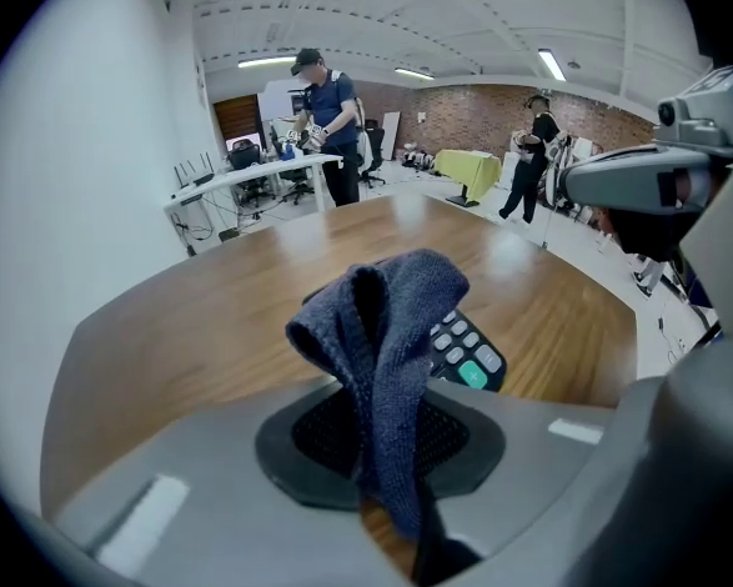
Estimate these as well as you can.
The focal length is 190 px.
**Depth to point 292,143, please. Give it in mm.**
Approximately 1133 mm.

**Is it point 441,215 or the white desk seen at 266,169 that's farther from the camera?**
the white desk seen at 266,169

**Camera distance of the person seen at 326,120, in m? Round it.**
That's 1.09 m.

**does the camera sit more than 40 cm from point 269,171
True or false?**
True

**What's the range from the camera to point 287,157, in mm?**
That's 1183 mm.

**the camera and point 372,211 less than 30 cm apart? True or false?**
False

